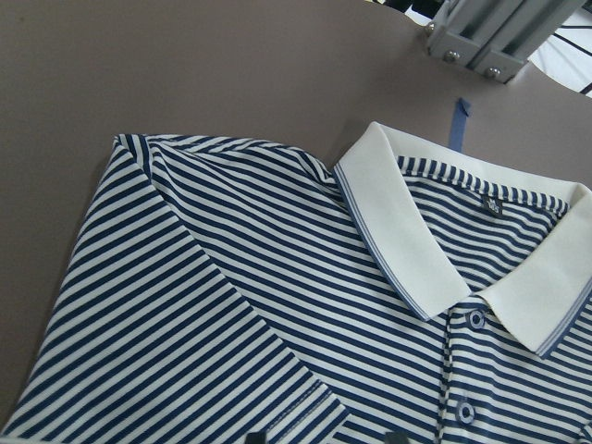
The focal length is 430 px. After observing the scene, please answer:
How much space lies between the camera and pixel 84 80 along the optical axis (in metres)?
0.243

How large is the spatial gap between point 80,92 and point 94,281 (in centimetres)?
11.2

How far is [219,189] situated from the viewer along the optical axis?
0.764 ft

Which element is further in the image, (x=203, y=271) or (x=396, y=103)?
(x=396, y=103)

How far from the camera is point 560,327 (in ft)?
0.807

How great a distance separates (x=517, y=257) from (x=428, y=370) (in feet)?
0.317

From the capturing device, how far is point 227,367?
0.199 meters

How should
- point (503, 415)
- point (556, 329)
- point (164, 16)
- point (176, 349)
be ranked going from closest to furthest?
1. point (176, 349)
2. point (503, 415)
3. point (556, 329)
4. point (164, 16)

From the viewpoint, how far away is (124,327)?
0.197 m

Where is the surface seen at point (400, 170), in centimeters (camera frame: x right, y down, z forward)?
(6.1, -3.2, 25.3)

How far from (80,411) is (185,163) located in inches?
5.00

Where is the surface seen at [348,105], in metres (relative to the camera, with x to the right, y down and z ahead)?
(0.034, -0.077, 0.281)

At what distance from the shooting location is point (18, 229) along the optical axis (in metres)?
0.206

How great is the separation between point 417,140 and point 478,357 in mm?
131

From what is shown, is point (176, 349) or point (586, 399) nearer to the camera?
point (176, 349)

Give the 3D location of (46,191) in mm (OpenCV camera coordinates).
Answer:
(-126, -17, 216)

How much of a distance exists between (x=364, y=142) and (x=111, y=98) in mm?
146

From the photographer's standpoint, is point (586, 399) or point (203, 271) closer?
point (203, 271)

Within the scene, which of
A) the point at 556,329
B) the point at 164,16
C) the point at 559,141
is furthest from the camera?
the point at 559,141

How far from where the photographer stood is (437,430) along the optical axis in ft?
0.696

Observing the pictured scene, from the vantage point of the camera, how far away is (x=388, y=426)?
207 millimetres

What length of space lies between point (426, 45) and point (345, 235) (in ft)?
0.553

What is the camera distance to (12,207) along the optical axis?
0.209 m
